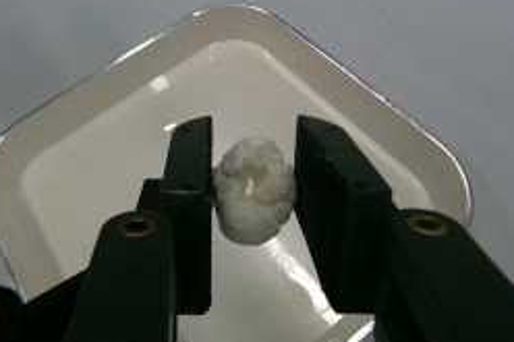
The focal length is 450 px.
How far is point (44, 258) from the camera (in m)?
0.177
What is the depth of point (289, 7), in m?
0.240
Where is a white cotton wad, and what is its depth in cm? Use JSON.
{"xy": [255, 191], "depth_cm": 8.3}
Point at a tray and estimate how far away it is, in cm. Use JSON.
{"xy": [231, 67], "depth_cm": 21.9}
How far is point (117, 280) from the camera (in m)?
0.057
